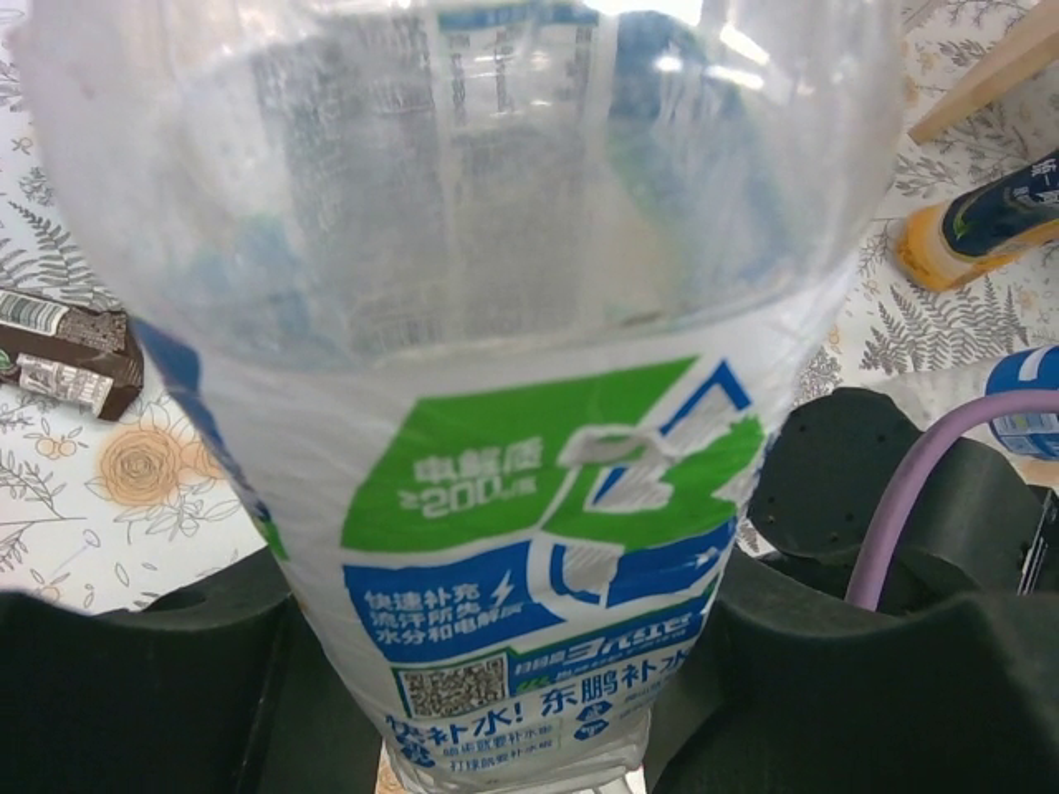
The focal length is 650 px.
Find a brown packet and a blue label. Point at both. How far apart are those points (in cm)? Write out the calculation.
Brown packet: at (71, 354), depth ≈ 32.9 cm
Blue label: at (1028, 434), depth ≈ 33.8 cm
Difference in the image plane ≈ 50.0 cm
Depth difference = 33.8 - 32.9 = 0.9 cm
Straight-line distance = √(difference in the image plane² + depth difference²) = √(50.0² + 0.9²) = 50.0 cm
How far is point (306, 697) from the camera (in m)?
0.077
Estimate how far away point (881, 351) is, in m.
0.464
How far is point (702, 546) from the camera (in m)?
0.065
